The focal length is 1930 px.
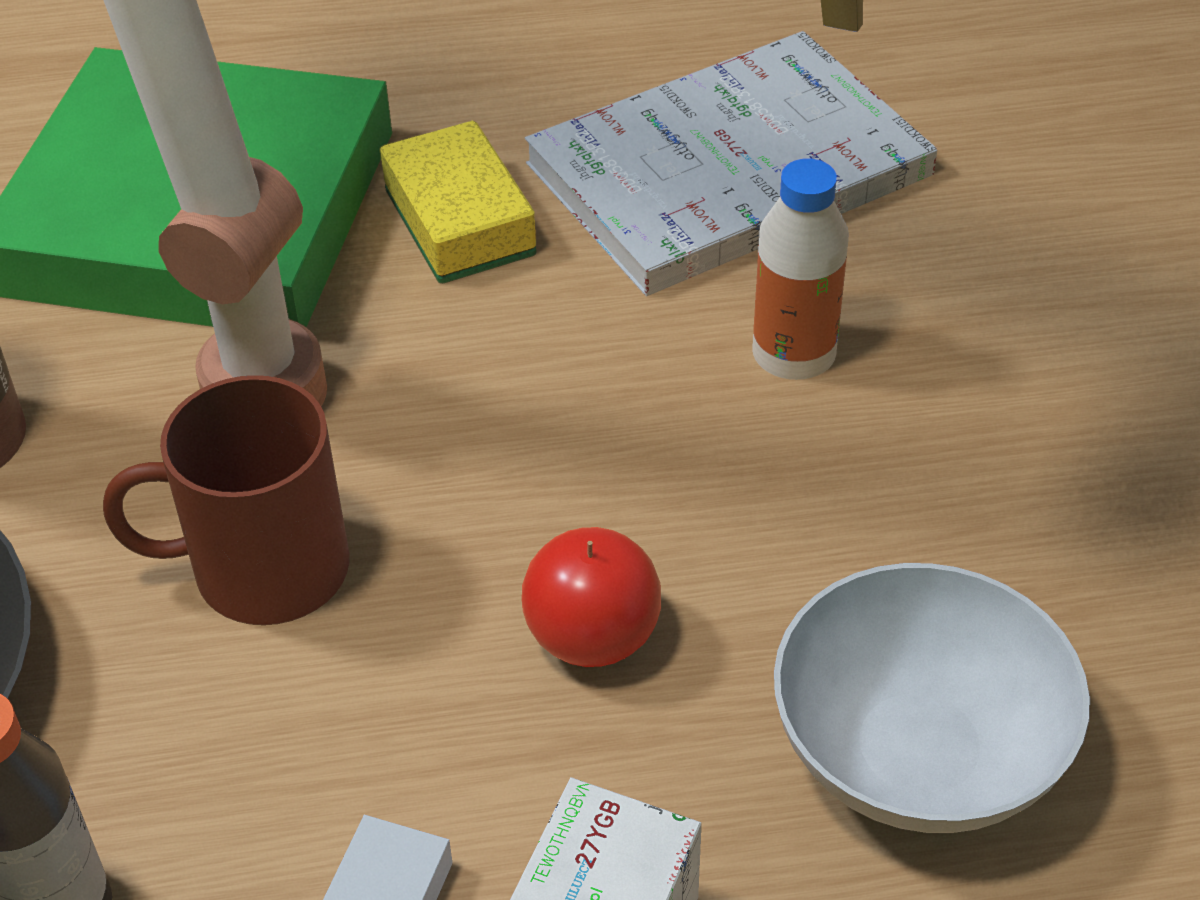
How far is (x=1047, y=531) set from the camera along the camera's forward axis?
104.5cm

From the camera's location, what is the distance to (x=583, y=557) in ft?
3.128

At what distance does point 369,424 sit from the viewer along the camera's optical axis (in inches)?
43.55

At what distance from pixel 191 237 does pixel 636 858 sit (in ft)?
1.310

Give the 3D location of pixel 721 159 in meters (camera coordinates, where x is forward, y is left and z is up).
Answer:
(1.228, -0.077, 0.185)

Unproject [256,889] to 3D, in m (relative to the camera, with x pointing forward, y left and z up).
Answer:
(0.906, 0.161, -0.206)

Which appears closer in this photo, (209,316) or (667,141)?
(209,316)

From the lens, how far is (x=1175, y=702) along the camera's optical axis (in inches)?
38.16

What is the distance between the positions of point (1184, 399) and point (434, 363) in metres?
0.436

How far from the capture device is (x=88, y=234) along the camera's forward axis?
1.154 metres

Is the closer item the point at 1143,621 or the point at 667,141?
the point at 1143,621

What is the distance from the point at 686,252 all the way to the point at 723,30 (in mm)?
259

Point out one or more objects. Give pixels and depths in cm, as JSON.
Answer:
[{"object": "bowl", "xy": [930, 696], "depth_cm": 96.9}, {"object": "book", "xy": [722, 157], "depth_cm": 122.9}]

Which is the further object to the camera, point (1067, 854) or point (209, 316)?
point (209, 316)

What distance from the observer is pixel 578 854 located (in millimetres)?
839

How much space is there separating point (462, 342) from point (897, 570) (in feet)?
1.057

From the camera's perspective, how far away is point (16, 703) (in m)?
0.979

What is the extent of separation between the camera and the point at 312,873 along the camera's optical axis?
911 millimetres
